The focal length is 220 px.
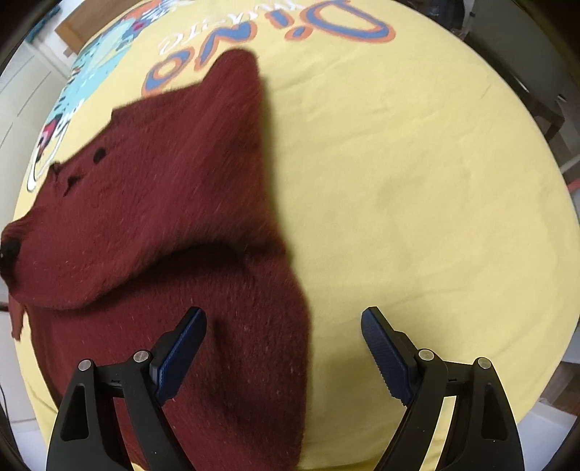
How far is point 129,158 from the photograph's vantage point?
161 mm

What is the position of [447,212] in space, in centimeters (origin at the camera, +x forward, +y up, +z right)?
(12.6, 2.4, 11.2)

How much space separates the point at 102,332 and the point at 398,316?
247 millimetres

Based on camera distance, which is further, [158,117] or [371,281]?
[158,117]

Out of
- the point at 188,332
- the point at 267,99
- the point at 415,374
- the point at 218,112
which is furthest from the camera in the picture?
the point at 267,99

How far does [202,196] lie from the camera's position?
0.414 ft

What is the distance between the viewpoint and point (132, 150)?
0.161 meters

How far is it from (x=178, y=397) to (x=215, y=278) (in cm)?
10.2

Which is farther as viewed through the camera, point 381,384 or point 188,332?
point 381,384

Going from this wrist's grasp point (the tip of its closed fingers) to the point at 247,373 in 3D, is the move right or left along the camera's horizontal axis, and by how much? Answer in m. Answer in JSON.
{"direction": "left", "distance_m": 0.026}

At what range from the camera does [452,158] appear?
13.1 centimetres

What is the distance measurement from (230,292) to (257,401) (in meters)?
0.076

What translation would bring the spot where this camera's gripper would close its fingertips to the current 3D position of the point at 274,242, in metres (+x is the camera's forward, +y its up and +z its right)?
(0.008, 0.039, -0.008)

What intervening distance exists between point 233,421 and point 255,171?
17.4cm

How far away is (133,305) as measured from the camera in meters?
0.144

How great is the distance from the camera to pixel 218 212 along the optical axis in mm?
126

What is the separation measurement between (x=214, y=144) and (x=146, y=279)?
11.1cm

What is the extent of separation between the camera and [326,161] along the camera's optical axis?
144 millimetres

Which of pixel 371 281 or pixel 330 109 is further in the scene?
pixel 330 109

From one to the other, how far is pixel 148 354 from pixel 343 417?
125 mm

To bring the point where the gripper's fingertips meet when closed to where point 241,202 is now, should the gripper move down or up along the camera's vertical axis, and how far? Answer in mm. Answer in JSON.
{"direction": "up", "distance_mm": 63}

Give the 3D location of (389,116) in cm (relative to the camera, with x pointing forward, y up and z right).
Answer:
(14.3, 10.6, 8.3)

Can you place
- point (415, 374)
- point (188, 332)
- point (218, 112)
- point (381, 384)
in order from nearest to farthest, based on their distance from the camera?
point (415, 374) → point (188, 332) → point (381, 384) → point (218, 112)

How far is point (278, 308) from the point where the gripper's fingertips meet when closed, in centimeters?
0.6

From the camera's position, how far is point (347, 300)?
0.419 feet

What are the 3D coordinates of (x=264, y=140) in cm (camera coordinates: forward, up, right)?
(15.4, 8.1, -1.7)

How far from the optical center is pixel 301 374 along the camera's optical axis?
122 millimetres
